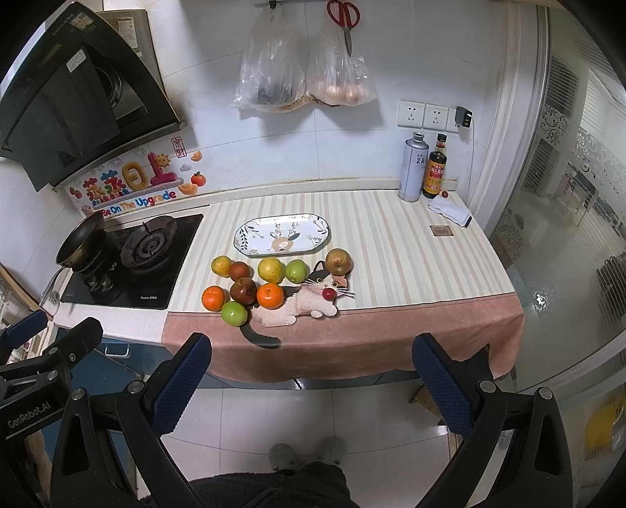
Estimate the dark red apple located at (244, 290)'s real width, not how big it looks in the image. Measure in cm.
6.2 centimetres
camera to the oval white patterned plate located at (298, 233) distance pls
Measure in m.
0.716 metres
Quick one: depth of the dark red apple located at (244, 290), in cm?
54.3 centimetres
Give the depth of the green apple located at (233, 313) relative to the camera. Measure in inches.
20.4 inches
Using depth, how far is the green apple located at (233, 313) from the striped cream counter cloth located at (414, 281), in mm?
451 millimetres
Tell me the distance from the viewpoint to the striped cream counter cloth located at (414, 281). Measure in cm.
58.7 centimetres
